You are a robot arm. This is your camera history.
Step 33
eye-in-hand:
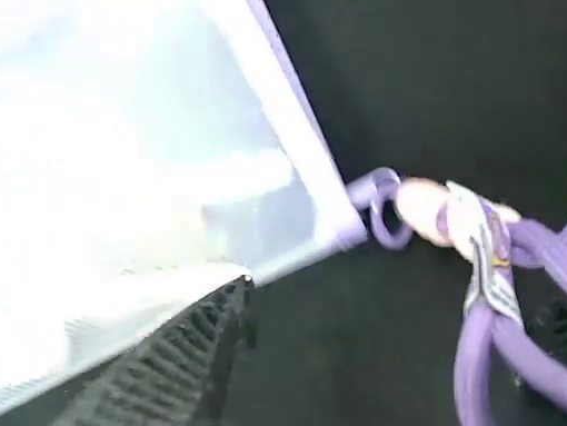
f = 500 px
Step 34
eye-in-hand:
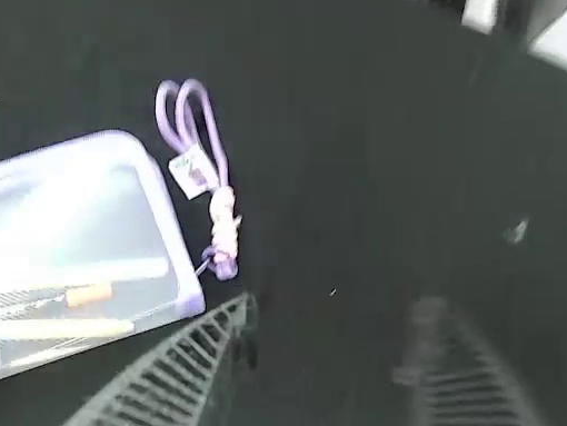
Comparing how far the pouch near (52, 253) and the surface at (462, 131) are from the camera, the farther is the surface at (462, 131).
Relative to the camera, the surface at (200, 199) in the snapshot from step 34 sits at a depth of 34.7 cm.
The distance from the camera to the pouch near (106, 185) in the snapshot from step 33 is 19.9 cm.
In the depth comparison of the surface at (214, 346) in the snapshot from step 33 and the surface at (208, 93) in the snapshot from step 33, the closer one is the surface at (214, 346) in the snapshot from step 33.
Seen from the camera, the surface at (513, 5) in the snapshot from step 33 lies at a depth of 17.8 cm.
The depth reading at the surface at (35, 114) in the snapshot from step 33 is 19.7 cm.
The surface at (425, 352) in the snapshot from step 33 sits 19.7 cm from the camera.
